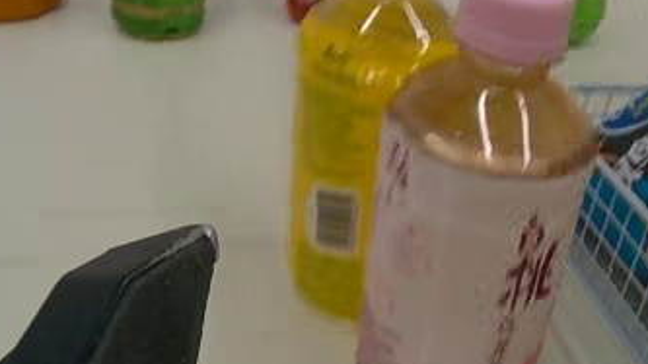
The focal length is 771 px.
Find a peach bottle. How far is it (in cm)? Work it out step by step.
Pixel: (476, 235)
Edge pixels: (376, 191), (576, 224)
Apparent span = sqrt((576 - 376)^2 + (224 - 191)^2) = 203 px
True span ≈ 5.8 cm
Depth = focal length * true span / apparent span = 771 * 5.8 / 203 = 22.0 cm
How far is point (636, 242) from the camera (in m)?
0.306
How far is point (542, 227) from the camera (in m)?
0.209
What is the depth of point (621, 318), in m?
0.323
